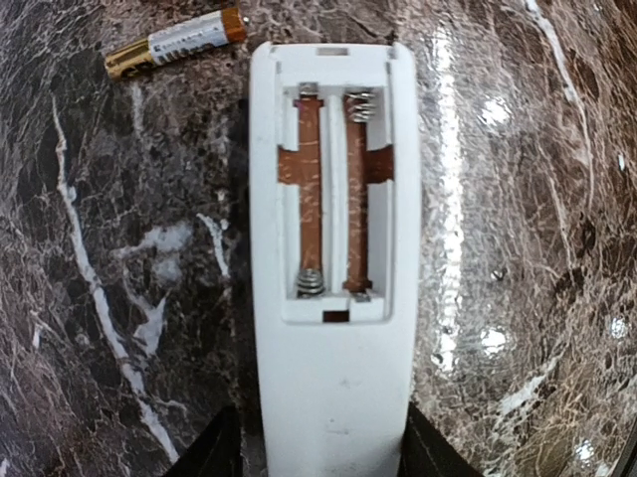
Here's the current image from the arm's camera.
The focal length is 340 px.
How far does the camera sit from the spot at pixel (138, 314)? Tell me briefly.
The spot at pixel (138, 314) has a depth from the camera of 9.4 centimetres.
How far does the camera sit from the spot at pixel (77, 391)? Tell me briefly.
The spot at pixel (77, 391) has a depth from the camera of 9.8 centimetres.
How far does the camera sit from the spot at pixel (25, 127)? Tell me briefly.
The spot at pixel (25, 127) has a depth from the camera of 9.0 centimetres.
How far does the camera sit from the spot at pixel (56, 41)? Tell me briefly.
The spot at pixel (56, 41) has a depth from the camera of 8.7 centimetres.
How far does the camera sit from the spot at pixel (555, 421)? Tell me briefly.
The spot at pixel (555, 421) has a depth from the camera of 9.4 centimetres.
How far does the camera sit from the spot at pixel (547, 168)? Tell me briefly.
The spot at pixel (547, 168) has a depth from the camera of 8.6 centimetres.
